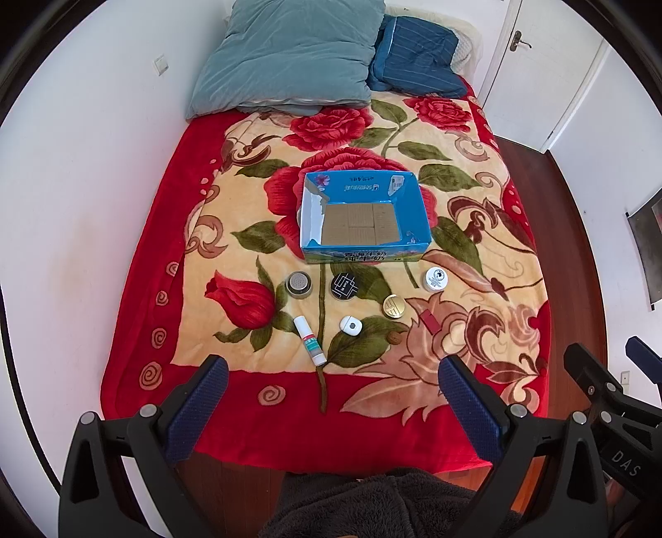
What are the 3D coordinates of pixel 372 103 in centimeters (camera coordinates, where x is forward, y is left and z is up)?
(98.5, -18.8, 84.4)

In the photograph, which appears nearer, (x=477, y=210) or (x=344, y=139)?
(x=477, y=210)

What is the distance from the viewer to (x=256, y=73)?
2.586 feet

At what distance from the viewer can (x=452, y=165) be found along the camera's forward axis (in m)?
0.838

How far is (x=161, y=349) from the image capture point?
62.6cm

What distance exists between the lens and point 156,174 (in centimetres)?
80.8

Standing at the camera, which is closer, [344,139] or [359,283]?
[359,283]

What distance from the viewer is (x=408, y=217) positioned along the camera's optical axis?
70.8cm

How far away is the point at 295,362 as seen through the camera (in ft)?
2.048

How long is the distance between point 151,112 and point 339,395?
122.9cm

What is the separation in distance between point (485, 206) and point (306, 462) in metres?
0.972

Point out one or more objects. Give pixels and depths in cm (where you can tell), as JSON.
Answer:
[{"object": "red floral blanket", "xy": [137, 257], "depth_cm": 72.5}, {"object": "large teal pillow", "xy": [289, 54]}, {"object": "navy striped pillow", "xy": [418, 57]}]

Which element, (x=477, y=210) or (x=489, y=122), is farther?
(x=489, y=122)

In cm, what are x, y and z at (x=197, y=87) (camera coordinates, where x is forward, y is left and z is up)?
(79.4, 63.3, 90.3)

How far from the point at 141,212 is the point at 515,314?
4.493 feet

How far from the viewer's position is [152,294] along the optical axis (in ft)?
2.206

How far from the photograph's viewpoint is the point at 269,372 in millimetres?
615

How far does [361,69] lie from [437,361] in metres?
1.225
